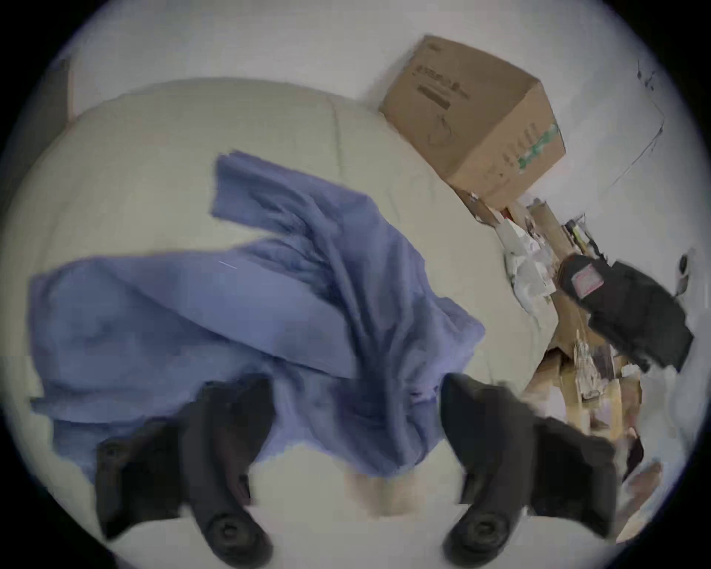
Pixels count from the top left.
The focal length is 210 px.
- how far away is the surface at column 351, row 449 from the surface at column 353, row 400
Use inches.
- 1.8 inches
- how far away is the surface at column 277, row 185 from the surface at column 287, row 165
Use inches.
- 3.2 inches
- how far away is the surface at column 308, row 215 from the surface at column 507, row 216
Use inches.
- 41.5 inches
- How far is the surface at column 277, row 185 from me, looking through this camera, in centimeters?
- 23.3 centimeters
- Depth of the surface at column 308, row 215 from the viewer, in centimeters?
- 23.0 centimeters
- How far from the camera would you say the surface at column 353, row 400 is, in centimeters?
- 17.2 centimeters
